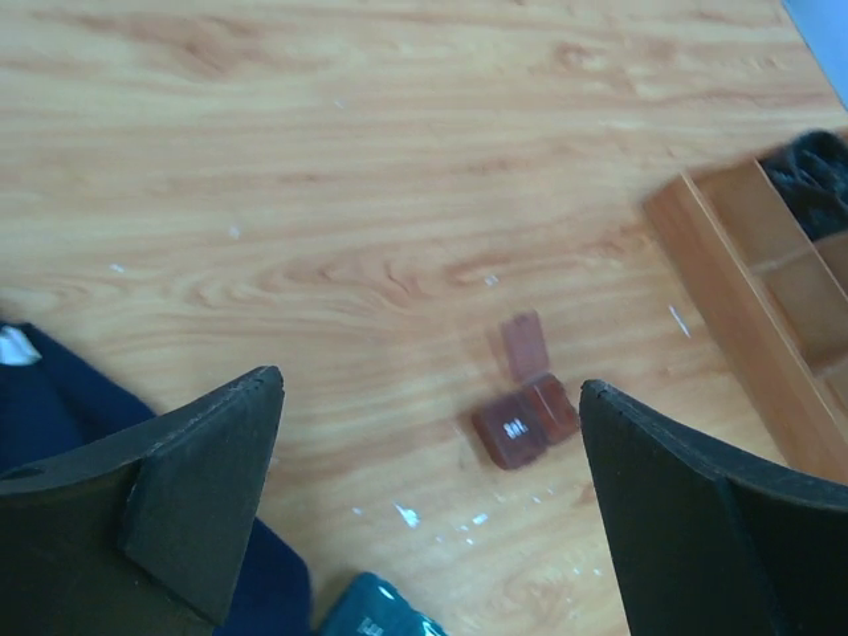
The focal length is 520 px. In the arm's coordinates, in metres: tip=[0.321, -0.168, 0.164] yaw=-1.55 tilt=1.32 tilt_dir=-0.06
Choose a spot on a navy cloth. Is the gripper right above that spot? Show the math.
Navy cloth: pixel (60, 404)
Spot straight below the gripper: (349, 467)
Gap right in the image ≈ -0.127 m
Gap up in the image ≈ 0.007 m
Image right, in the arm's axes = (cos(yaw), sin(yaw)) = (cos(-1.55), sin(-1.55)) = (0.021, -1.000)
Image up, in the arm's axes = (-sin(yaw), cos(yaw)) = (1.000, 0.021)
Move = gap right · image right + gap up · image up = -0.127 · (0.021, -1.000) + 0.007 · (1.000, 0.021) = (0.004, 0.127) m
Target = tip + move = (0.321, -0.168) + (0.004, 0.127) = (0.325, -0.041) m
Distance to move = √(0.004² + 0.127²) = 0.127 m
Lined up (within 0.02 m)? 0.127 ≥ 0.02, so no
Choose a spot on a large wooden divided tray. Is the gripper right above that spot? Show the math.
Large wooden divided tray: pixel (796, 367)
Spot straight below the gripper: (349, 467)
Gap right in the image ≈ 0.291 m
Gap up in the image ≈ 0.079 m
Image right, in the arm's axes = (cos(yaw), sin(yaw)) = (cos(-1.55), sin(-1.55)) = (0.021, -1.000)
Image up, in the arm's axes = (-sin(yaw), cos(yaw)) = (1.000, 0.021)
Move = gap right · image right + gap up · image up = 0.291 · (0.021, -1.000) + 0.079 · (1.000, 0.021) = (0.085, -0.289) m
Target = tip + move = (0.321, -0.168) + (0.085, -0.289) = (0.406, -0.457) m
Distance to move = √(0.085² + (-0.289)²) = 0.301 m
Lined up (within 0.02 m)? 0.301 ≥ 0.02, so no
